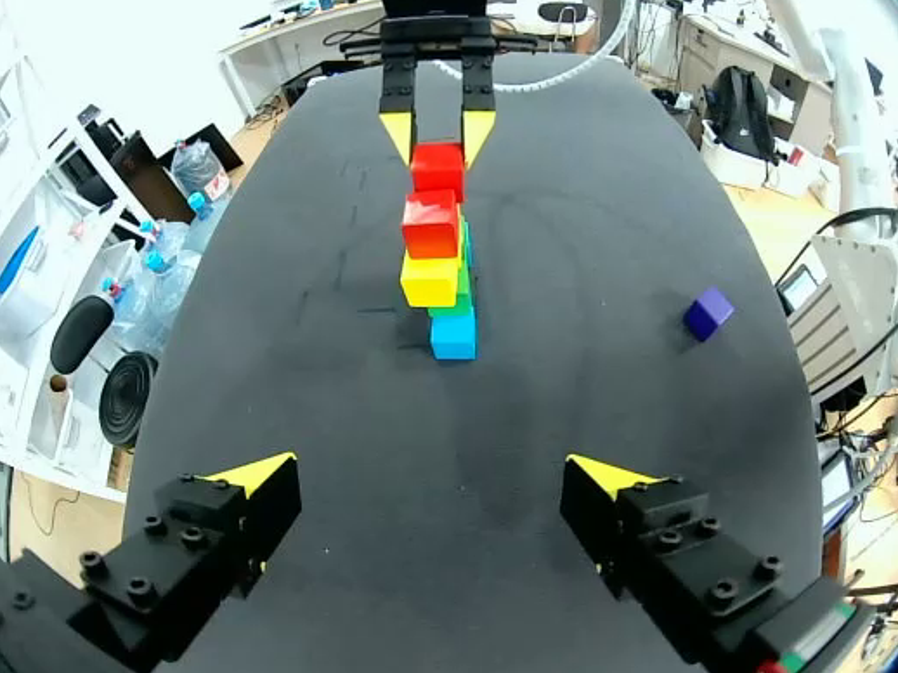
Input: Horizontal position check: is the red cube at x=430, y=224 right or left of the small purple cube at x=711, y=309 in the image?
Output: left
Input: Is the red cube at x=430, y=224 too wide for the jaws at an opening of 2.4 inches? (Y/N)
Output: N
